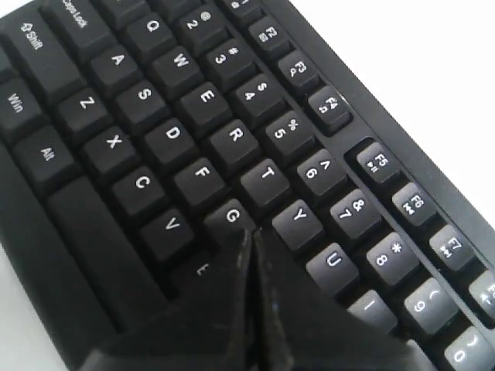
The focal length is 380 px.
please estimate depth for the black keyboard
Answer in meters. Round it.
0.14 meters or so.

